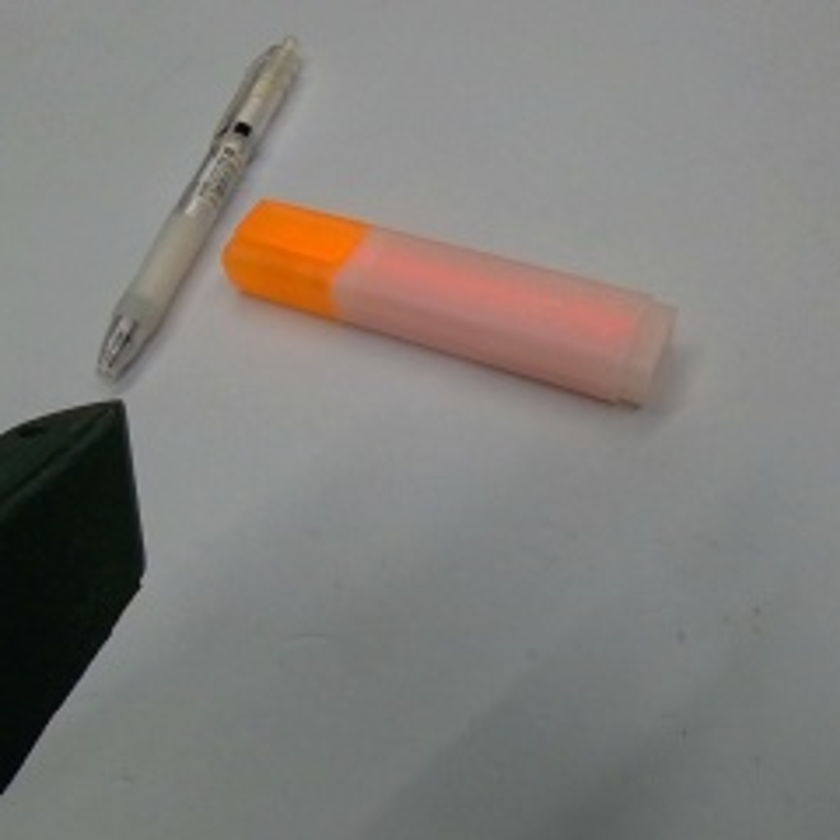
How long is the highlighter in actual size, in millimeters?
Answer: 114 mm
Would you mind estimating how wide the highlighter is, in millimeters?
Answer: 25 mm
